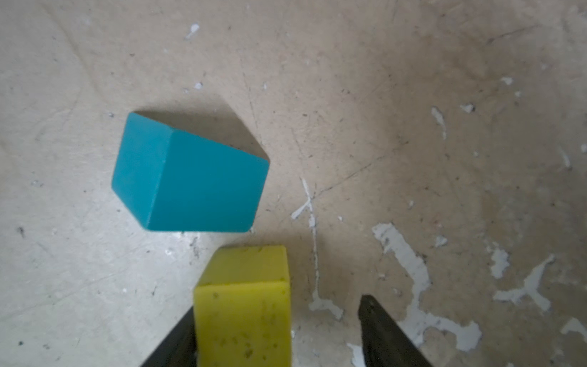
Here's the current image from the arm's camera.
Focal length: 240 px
Can you tell how far the spot at (x=360, y=22) is from the camera? Tell me briefly.
Answer: About 9.5cm from the camera.
Estimate how far the spot at (x=338, y=232) lies from the spot at (x=28, y=89) in the physical scene. Answer in a sentence.
Answer: They're about 13.4cm apart.
I'm checking: the spot at (x=28, y=89) further than 4cm from the camera? Return a boolean.
Answer: True
